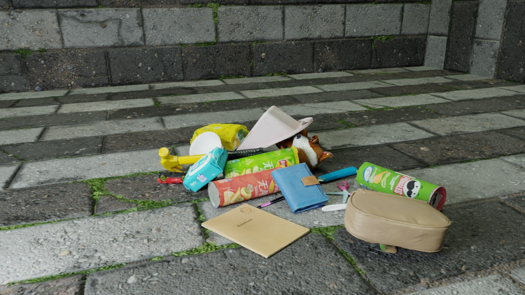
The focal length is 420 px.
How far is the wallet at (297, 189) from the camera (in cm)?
106.5
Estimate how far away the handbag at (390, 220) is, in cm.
86.8
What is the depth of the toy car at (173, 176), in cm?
121.3
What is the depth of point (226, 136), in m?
1.464
